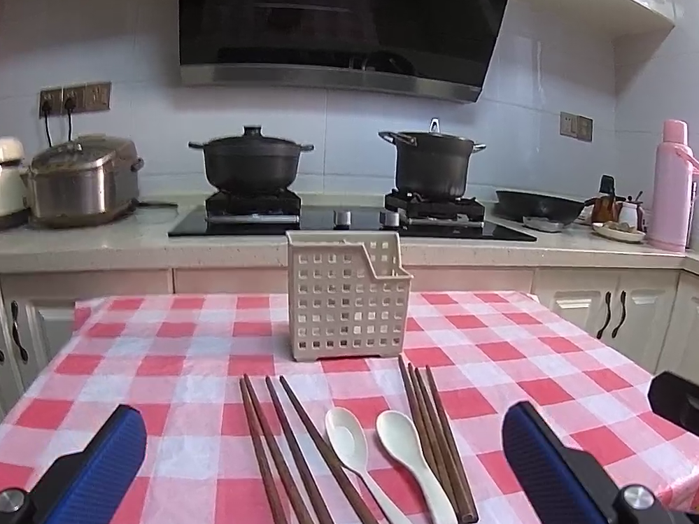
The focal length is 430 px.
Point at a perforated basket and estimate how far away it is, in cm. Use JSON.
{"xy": [346, 303], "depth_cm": 51.4}
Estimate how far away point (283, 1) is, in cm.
94.2
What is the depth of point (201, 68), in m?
1.052
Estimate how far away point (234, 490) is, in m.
0.307
